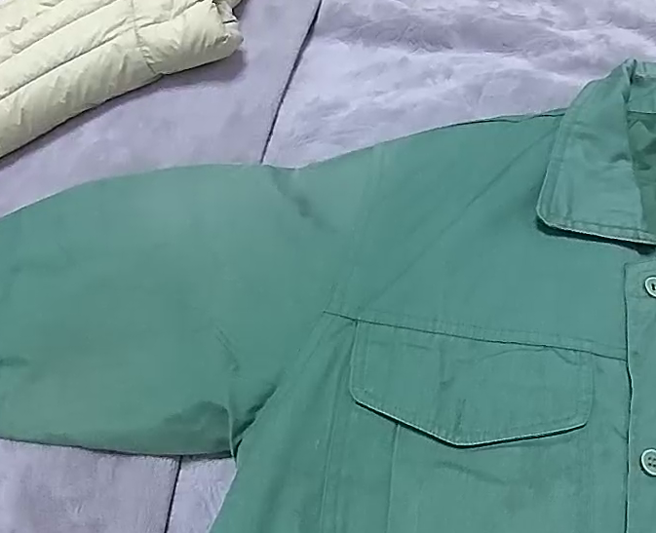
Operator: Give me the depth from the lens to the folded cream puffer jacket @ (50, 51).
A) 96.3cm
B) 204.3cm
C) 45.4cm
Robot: C
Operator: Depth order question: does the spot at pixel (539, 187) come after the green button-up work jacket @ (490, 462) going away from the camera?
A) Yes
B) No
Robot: A
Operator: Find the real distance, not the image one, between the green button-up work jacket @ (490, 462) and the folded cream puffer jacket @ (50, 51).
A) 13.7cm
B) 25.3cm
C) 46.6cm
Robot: C
